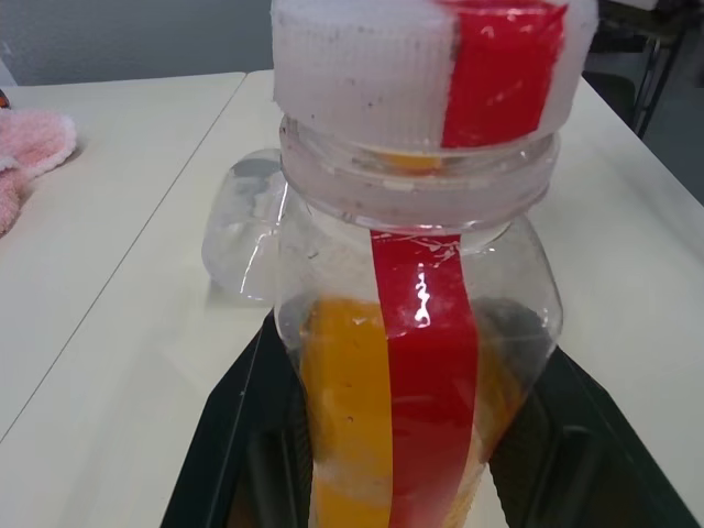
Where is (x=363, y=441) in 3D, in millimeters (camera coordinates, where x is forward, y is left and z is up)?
(64, -1, -27)

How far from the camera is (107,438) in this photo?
21.2cm

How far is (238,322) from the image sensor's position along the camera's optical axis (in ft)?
0.845

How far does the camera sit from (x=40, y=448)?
21.1 centimetres

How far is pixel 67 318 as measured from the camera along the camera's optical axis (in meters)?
0.276

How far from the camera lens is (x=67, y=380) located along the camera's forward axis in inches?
9.46

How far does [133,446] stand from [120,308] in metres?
0.102

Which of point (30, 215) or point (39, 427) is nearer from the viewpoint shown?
point (39, 427)

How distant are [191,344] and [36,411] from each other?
85mm

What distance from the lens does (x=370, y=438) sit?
63mm

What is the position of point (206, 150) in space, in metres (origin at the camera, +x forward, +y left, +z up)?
(0.431, 0.149, 0.111)

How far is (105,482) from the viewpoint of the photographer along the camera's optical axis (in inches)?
7.70

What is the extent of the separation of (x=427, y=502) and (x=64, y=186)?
0.454m

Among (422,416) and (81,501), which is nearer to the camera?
(422,416)

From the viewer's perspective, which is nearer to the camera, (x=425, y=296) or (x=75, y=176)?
(x=425, y=296)

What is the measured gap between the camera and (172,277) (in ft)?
0.964

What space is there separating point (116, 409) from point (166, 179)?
23.5 cm

